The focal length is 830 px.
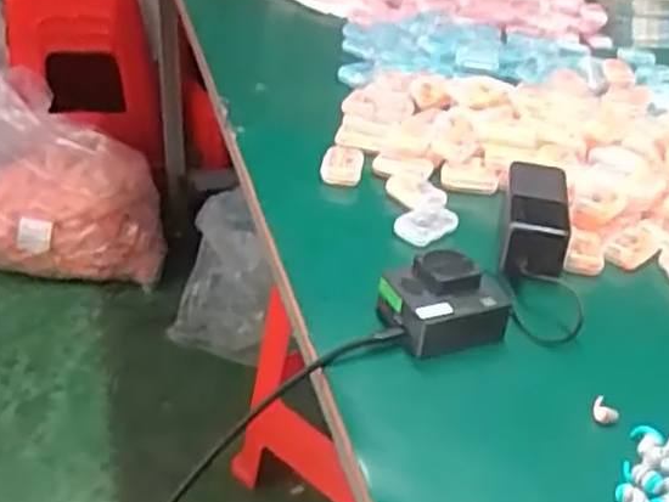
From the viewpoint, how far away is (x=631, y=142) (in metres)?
0.837

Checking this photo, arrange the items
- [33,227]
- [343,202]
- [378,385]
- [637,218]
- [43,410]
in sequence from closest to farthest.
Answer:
[378,385] → [637,218] → [343,202] → [43,410] → [33,227]

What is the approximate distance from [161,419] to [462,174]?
3.458 ft

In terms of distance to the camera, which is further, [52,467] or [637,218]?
[52,467]

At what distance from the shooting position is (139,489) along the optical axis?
1.421m

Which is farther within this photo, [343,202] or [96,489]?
[96,489]

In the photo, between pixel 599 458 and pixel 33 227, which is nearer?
pixel 599 458

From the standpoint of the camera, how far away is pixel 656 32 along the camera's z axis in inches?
47.34

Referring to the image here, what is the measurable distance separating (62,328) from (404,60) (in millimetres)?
1004

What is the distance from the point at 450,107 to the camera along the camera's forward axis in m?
0.929

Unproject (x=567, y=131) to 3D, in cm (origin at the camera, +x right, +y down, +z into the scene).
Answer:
(24.8, -12.6, 86.9)

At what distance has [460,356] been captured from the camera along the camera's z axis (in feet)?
1.939

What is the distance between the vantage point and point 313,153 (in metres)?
0.868

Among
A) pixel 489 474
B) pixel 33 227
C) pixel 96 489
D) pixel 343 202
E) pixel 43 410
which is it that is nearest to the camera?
pixel 489 474

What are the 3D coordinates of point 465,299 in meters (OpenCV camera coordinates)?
(0.095, 0.035, 0.594)

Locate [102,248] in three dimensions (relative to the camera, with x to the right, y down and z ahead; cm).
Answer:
(-49.5, -0.1, 190.0)

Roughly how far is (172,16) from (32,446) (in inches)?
45.56

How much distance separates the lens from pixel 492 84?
952 mm

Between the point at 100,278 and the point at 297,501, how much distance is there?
766 mm

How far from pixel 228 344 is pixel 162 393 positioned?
159 millimetres

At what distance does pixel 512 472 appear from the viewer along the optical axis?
1.640ft

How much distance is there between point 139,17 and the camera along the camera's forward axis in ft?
7.514

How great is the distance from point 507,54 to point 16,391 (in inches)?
43.96
